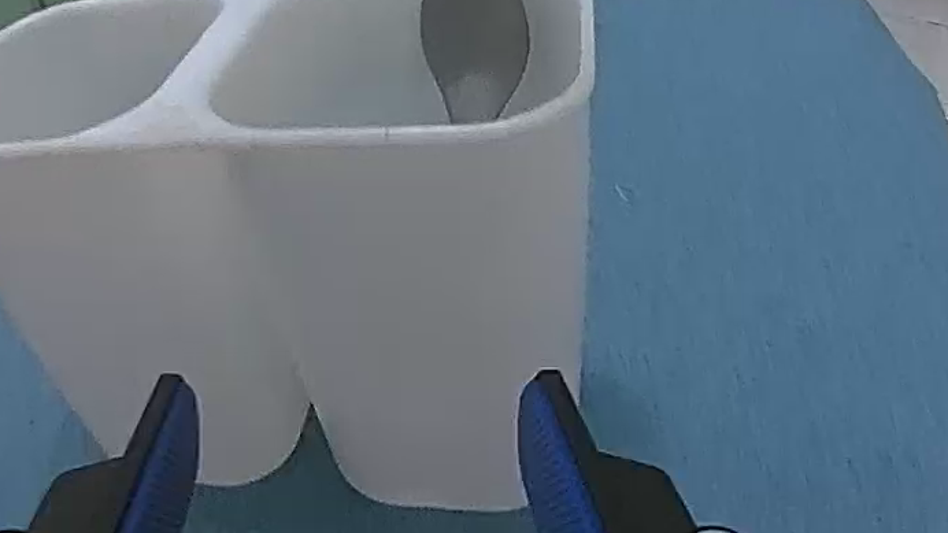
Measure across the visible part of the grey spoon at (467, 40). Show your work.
Real size ≈ 2.5 cm
Endpoints: (420, 45), (529, 35)
Apparent size = sqrt((529 - 420)^2 + (45 - 35)^2) = 109 px
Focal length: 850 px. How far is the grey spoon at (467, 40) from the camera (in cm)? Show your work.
Depth = focal length * real size / apparent size = 850 * 2.5 / 109 = 19.5 cm
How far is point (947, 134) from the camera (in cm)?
27.8
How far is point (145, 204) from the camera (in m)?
0.16
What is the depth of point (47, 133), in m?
0.21
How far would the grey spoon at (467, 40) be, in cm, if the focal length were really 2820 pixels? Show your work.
Depth = focal length * real size / apparent size = 2820 * 2.5 / 109 = 64.7 cm
